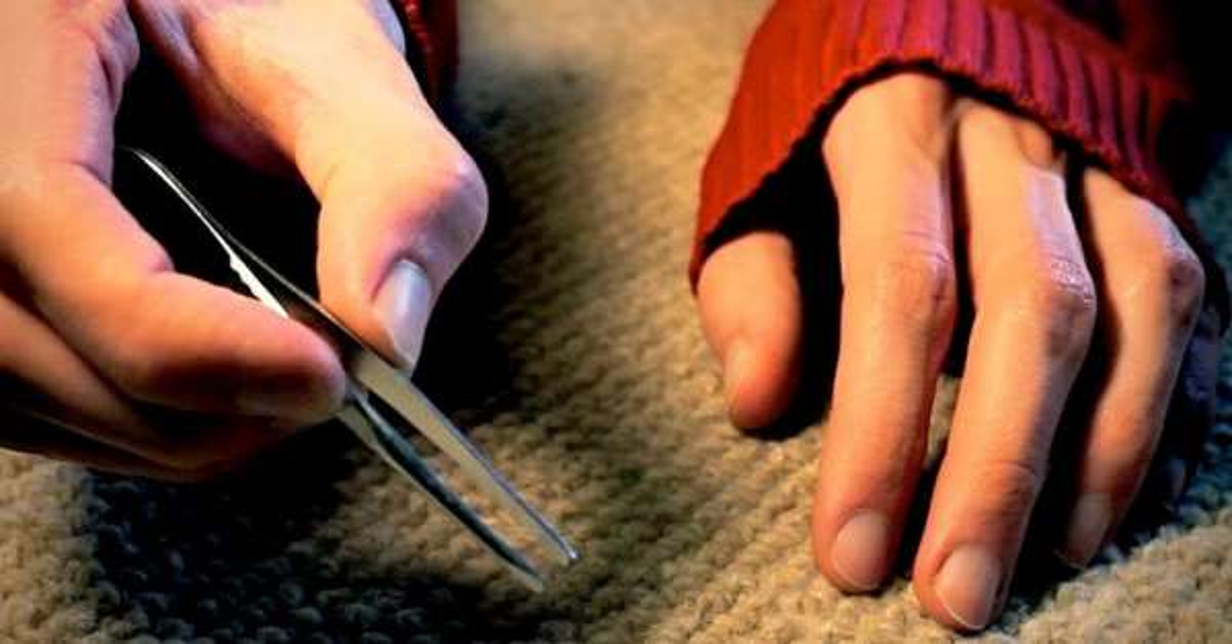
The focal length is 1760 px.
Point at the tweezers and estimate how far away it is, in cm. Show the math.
Location: (393, 398)
Edges: (130, 148), (545, 583)
Size in pixels = √((545 − 130)² + (583 − 148)²) = 601 px
Real size ≈ 8.8 cm
Distance from the camera = focal length × real size / size in pixels = 1760 × 8.8 / 601 = 25.8 cm
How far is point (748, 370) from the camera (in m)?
0.328
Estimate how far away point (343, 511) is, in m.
0.313
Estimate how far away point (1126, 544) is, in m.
0.313
